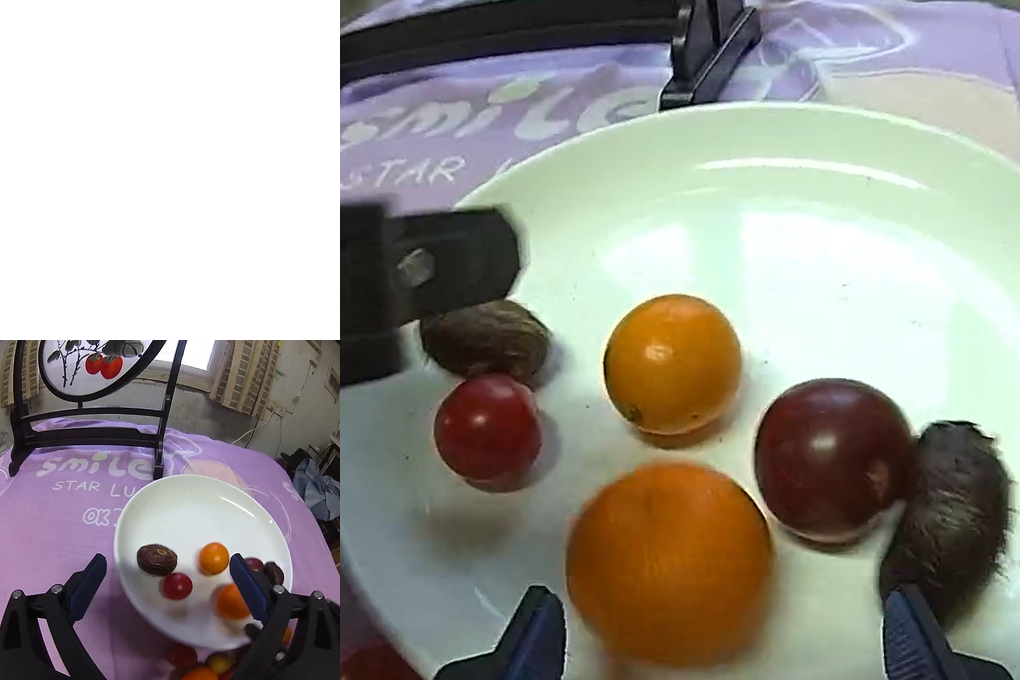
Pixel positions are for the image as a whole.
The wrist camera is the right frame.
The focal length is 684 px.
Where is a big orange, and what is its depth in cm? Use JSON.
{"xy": [668, 565], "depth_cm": 13.2}
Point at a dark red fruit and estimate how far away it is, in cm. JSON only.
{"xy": [831, 460], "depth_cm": 14.7}
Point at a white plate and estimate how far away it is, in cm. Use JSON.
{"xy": [835, 205], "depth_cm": 25.2}
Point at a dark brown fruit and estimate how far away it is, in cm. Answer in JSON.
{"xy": [486, 338], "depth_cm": 19.8}
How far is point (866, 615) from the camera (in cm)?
15.8
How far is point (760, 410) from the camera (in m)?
0.201
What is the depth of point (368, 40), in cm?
37.9
